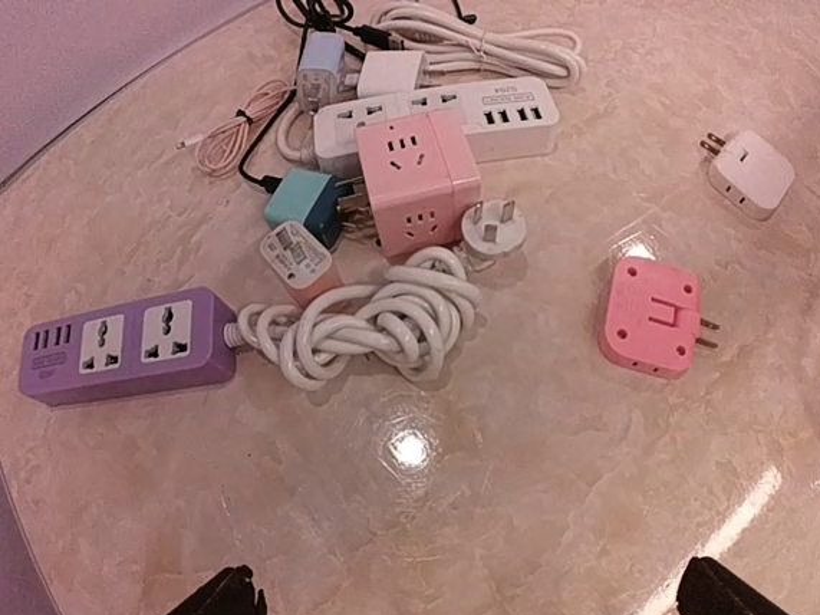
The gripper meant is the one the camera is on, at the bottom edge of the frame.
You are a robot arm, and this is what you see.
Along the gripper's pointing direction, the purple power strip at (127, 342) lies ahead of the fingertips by 164 mm.
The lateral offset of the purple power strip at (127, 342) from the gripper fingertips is 193 mm left.
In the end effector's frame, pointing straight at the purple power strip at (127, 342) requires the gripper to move down.
